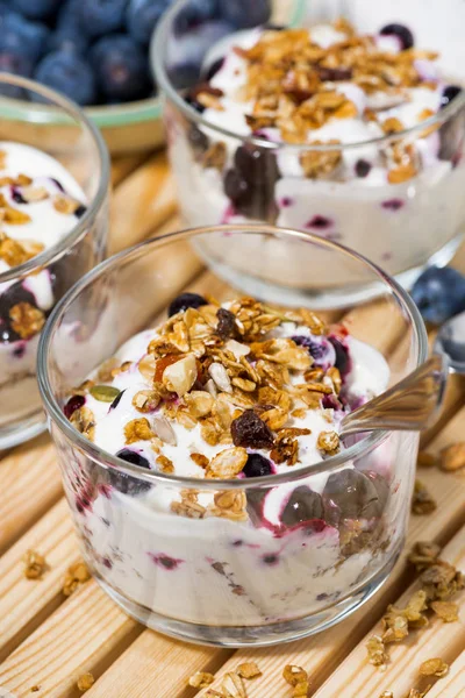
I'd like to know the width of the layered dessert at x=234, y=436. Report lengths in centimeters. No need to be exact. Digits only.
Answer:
8
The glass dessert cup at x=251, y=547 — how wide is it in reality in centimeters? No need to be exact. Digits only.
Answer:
9
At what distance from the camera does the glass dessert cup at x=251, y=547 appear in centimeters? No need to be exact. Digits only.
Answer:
35
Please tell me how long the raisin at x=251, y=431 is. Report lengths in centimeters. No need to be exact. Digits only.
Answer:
1
